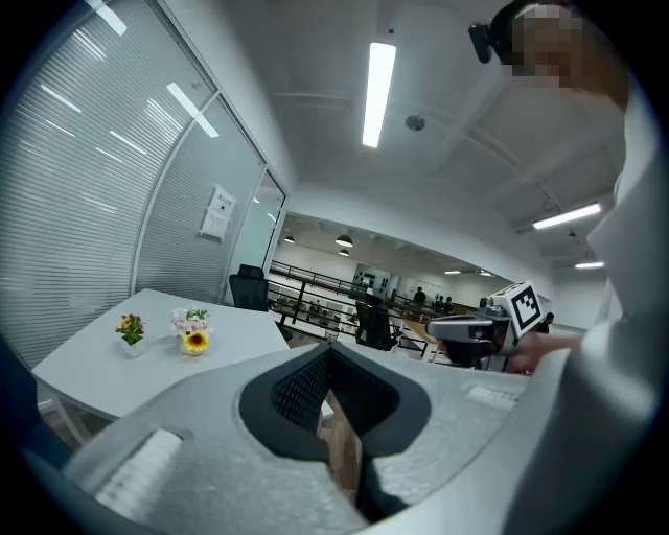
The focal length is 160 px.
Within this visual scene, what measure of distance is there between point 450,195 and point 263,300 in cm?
414.0

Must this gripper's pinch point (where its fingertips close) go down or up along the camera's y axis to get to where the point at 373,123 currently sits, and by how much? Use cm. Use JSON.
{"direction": "up", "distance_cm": 168.5}

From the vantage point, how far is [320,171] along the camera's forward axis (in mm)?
2982

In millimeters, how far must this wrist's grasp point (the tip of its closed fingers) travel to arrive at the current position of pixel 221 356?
755

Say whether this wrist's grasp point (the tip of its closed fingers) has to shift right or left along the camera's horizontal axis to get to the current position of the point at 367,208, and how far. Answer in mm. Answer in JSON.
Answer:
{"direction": "right", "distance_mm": 677}

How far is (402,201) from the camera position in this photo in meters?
2.900

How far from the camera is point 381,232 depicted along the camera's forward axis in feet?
9.514

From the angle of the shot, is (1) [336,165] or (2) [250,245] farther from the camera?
(1) [336,165]

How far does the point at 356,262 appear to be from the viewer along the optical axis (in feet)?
14.065

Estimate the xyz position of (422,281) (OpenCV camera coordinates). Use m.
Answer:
(2.617, 0.429, 4.182)

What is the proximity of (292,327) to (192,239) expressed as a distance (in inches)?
88.31

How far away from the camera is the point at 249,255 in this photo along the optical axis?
2.254m

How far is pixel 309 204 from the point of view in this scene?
116.93 inches

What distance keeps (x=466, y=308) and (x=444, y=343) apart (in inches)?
222.58

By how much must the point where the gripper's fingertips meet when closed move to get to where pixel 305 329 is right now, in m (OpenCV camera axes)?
(-0.518, 1.161, 2.785)

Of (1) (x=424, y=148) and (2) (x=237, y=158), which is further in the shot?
(1) (x=424, y=148)

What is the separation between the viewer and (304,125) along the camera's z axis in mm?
2337

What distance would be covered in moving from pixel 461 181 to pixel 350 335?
4.180m

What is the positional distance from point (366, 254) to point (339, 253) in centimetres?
75.4

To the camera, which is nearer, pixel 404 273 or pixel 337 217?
pixel 337 217

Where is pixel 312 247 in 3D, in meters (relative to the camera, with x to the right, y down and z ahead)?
(-0.562, -0.549, 4.328)

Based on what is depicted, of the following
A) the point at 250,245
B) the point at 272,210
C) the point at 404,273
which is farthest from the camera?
the point at 404,273

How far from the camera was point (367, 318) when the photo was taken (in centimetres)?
208.9

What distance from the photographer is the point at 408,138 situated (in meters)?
2.173

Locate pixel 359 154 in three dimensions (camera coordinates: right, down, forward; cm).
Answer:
(56.8, -239.7, 290.4)

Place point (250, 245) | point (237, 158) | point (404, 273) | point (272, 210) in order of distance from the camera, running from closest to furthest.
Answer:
point (237, 158)
point (250, 245)
point (272, 210)
point (404, 273)

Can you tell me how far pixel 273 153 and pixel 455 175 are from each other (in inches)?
140.57
